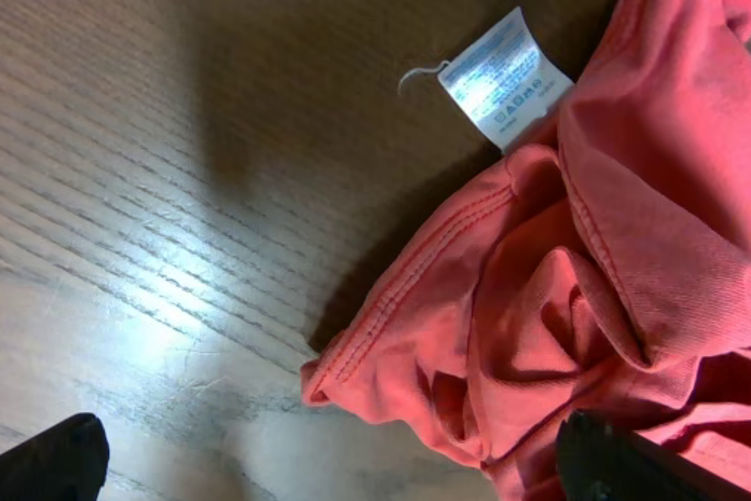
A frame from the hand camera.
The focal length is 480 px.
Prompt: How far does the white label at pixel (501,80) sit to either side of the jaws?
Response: Estimate: 5.8 cm to the right.

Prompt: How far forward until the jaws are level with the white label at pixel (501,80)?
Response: Around 10.5 cm forward.

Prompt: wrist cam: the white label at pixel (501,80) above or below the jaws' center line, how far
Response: 5.8 cm up in the tool frame.

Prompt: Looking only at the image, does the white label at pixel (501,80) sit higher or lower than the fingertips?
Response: In the image, the white label at pixel (501,80) appears higher than the fingertips.

